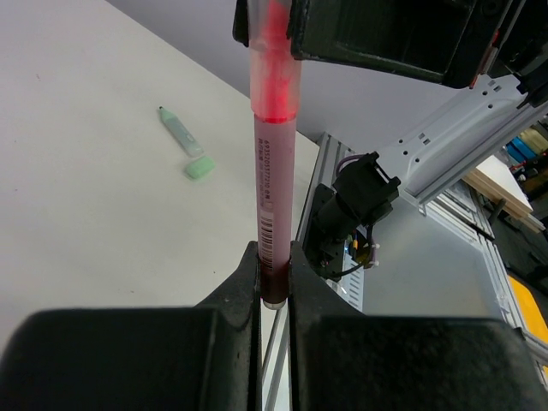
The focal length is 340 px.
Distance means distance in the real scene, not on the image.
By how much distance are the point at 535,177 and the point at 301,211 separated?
13.666 ft

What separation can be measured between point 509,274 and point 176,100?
3235mm

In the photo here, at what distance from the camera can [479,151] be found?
73.2cm

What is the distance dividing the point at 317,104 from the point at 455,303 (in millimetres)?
504

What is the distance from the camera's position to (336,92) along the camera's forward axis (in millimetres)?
731

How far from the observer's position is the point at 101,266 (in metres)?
0.340

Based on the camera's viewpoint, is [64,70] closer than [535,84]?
No

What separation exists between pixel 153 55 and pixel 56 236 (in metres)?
0.421

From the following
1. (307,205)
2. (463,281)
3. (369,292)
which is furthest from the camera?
(463,281)

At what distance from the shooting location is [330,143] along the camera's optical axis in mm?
778

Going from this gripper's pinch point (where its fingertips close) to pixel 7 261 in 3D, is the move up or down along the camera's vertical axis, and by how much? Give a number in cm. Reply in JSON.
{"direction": "down", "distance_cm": 3.1}

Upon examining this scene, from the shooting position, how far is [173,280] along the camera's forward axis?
1.220 ft

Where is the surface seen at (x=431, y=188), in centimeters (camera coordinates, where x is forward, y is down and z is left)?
(81.5, -4.4, -37.1)

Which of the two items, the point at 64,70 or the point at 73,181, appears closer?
the point at 73,181

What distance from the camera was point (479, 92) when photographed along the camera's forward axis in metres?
0.422

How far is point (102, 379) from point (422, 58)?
12.4 cm

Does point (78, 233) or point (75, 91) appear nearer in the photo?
point (78, 233)

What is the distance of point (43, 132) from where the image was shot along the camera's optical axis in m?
0.396

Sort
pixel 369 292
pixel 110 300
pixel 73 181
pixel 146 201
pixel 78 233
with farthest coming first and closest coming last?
pixel 369 292
pixel 146 201
pixel 73 181
pixel 78 233
pixel 110 300

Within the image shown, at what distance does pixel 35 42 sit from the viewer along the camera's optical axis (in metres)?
0.479

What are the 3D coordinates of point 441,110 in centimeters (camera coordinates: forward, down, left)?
(44.3, -12.9, -21.6)

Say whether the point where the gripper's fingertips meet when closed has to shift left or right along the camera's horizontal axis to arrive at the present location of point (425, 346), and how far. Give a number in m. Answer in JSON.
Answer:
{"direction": "right", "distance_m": 0.016}

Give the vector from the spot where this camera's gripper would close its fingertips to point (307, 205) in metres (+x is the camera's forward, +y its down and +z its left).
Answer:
(0.433, -0.020, -0.052)

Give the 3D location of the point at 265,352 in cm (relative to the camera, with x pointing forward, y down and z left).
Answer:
(37.9, 16.5, 1.6)

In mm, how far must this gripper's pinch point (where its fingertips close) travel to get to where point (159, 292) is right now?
252

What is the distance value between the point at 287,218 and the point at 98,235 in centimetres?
32.1

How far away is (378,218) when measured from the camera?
47.4 cm
